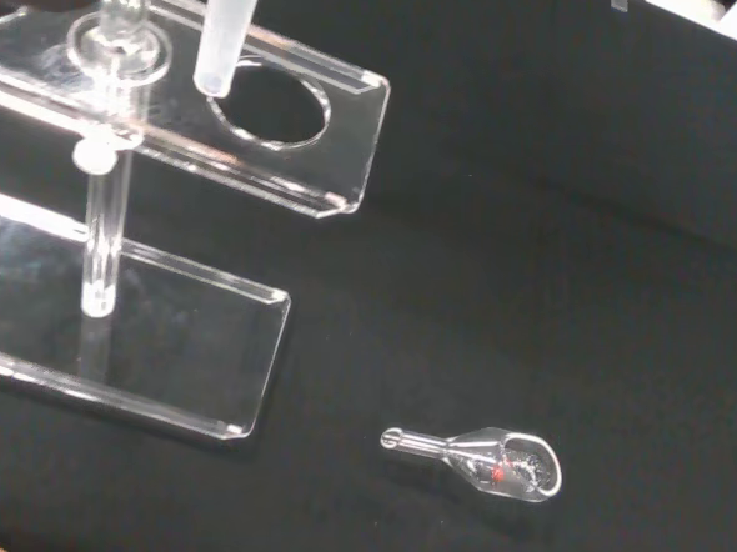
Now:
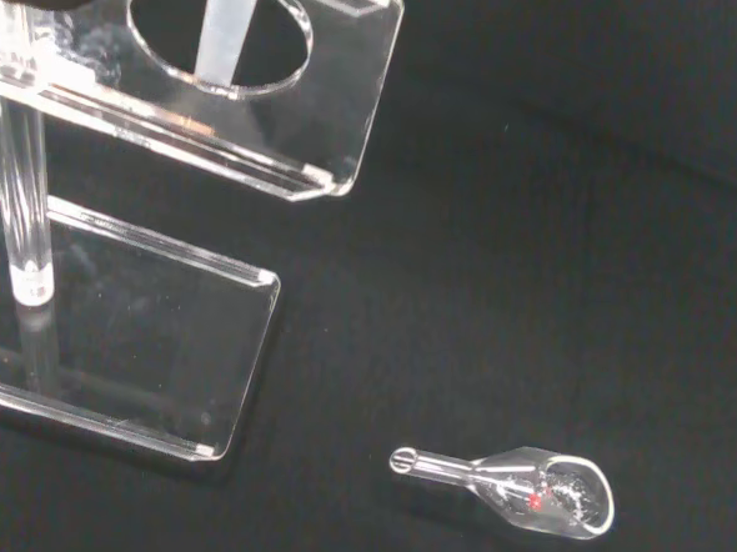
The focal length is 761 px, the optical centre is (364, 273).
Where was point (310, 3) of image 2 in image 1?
[325, 85]
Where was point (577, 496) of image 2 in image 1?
[532, 469]
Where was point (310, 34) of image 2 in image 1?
[327, 107]
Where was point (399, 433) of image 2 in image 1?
[387, 420]
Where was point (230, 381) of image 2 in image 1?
[252, 377]
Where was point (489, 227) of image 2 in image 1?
[458, 258]
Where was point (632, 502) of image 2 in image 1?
[579, 477]
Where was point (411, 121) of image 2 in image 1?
[393, 173]
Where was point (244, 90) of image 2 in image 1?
[284, 145]
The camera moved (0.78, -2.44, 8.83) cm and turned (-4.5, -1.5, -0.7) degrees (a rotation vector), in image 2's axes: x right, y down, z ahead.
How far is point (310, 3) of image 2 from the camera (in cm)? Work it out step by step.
In image 1: (325, 85)
Lens distortion: small
With the camera's turn undone = (325, 85) rotated by (4.5, 1.5, 0.7) degrees = (347, 20)
Shift in x = 347 - 310 = 37 px
Pixels from centre = 347 - 364 = -17 px
Depth = (focal length * move right - pixels from centre * move ahead) / shift = (761 * 0.78 - (-17) * 8.83) / 37 = (593.58 - (-150.11)) / 37 = 743.69 / 37 = 20.1 cm
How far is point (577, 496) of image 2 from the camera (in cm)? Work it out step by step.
In image 1: (532, 469)
Lens distortion: small
With the camera's turn undone = (532, 469) rotated by (4.5, 1.5, 0.7) degrees = (548, 410)
Shift in y = 410 - 496 = -86 px
Pixels from centre = 410 - 273 = 137 px
Depth = (focal length * move down - pixels from centre * move ahead) / shift = (761 * (-2.44) - 137 * 8.83) / (-86) = (-1856.84 - 1209.71) / (-86) = -3066.55 / (-86) = 35.7 cm
